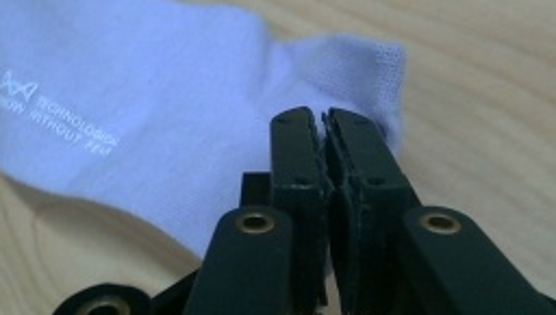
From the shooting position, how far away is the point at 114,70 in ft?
0.498

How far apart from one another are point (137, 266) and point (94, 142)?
37mm

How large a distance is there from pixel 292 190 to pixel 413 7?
121mm

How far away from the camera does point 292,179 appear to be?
0.078 m

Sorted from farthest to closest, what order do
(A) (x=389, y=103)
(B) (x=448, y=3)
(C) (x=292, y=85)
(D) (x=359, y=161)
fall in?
(B) (x=448, y=3), (C) (x=292, y=85), (A) (x=389, y=103), (D) (x=359, y=161)

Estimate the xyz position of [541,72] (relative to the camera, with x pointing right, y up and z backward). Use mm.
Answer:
(84, 27, -149)

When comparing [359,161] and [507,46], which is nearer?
[359,161]

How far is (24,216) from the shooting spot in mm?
152

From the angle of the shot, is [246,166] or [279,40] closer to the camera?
[246,166]

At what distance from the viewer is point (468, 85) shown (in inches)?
5.92

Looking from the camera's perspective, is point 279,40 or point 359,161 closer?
point 359,161

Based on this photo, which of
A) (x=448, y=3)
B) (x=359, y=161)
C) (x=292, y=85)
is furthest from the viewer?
(x=448, y=3)

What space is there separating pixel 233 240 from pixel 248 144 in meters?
0.065

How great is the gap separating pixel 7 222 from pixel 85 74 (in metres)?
0.053

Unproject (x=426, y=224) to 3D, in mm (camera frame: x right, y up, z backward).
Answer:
(22, -10, -71)

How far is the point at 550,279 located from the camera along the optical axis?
121mm

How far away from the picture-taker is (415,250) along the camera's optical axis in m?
0.066

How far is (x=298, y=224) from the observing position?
0.253 feet

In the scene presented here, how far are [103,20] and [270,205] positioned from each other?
119 mm

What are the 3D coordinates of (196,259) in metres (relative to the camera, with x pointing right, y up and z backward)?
(-0.021, -0.026, -0.122)

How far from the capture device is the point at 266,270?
62 mm

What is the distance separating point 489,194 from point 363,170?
71 millimetres

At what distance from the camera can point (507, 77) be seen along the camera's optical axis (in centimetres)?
15.0
